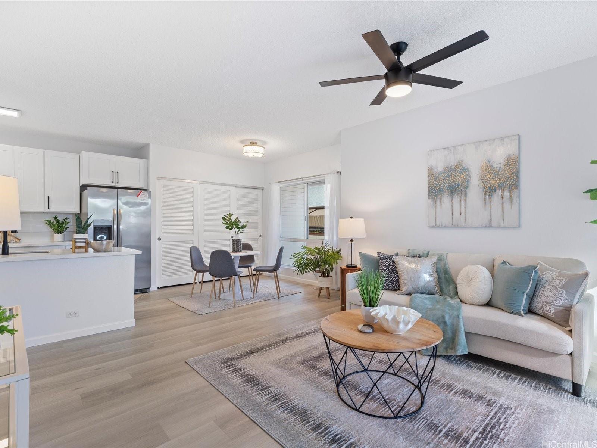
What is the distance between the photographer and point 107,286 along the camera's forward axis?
11.2 feet

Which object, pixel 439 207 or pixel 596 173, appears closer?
pixel 596 173

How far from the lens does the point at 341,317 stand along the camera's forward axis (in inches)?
91.8

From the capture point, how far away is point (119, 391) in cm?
219

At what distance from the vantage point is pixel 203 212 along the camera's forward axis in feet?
20.5

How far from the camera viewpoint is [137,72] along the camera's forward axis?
2908 mm

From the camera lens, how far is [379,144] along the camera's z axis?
4.30m

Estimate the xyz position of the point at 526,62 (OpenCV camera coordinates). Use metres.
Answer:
(2.07, -1.47, 2.79)

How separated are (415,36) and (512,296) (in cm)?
223

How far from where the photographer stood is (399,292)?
3.24 meters

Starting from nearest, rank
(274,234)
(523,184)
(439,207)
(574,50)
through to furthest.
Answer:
1. (574,50)
2. (523,184)
3. (439,207)
4. (274,234)

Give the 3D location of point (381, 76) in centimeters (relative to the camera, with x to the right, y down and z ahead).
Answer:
(67, -119, 248)

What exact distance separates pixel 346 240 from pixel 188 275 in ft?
10.7

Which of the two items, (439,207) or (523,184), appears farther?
(439,207)

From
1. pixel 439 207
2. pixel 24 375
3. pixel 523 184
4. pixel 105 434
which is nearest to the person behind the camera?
pixel 24 375

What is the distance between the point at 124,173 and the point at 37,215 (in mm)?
1480

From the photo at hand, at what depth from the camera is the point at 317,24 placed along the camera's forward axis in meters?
2.22

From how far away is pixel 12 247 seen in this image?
4531 mm

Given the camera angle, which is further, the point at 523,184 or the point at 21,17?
the point at 523,184

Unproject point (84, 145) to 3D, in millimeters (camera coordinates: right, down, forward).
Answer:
(-3818, -1399, 5473)

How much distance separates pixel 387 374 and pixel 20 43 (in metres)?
3.90

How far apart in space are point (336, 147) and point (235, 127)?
6.27 feet

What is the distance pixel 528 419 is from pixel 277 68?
323 centimetres
